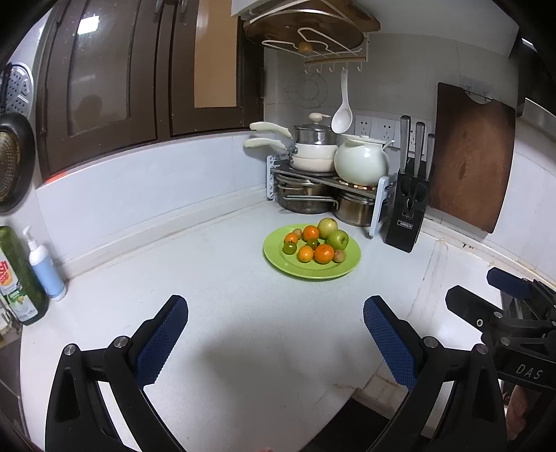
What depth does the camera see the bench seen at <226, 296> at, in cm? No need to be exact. 37
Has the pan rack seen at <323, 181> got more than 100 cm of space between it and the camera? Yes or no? no
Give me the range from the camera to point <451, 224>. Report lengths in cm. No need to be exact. 51
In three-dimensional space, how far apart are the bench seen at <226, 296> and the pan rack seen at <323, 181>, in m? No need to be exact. 0.40
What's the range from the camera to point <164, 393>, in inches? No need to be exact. 8
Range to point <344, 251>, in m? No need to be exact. 0.47
